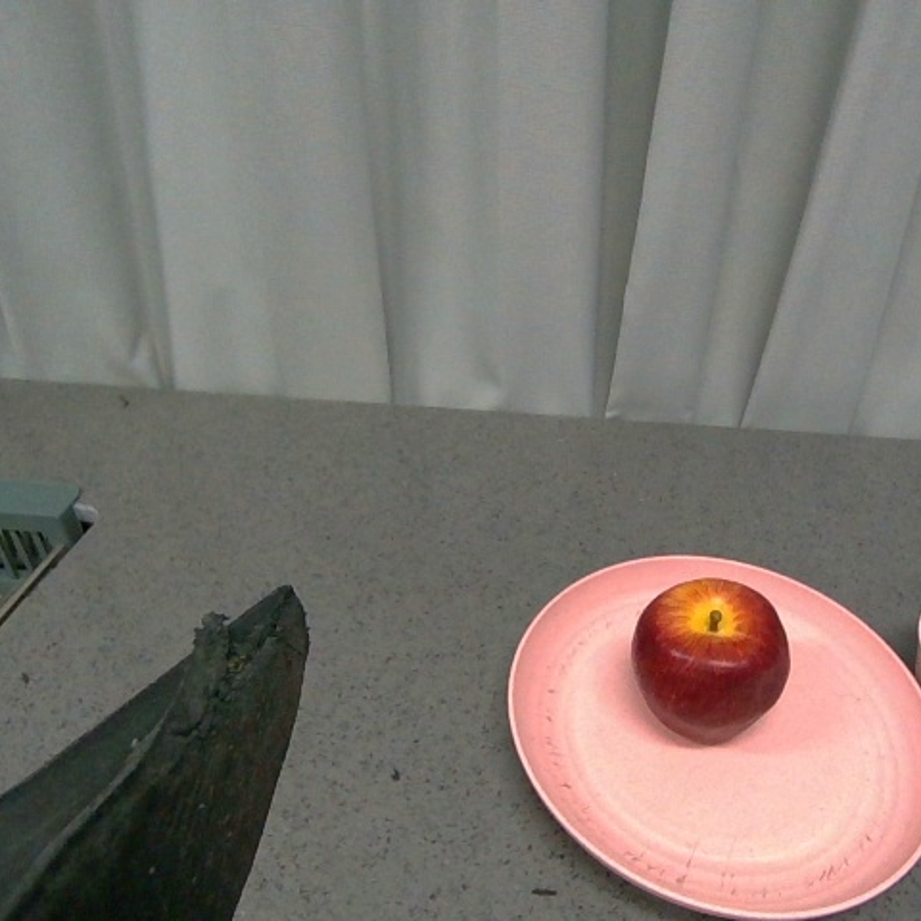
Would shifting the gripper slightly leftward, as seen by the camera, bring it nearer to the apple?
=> No
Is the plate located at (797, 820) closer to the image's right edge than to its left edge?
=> Yes
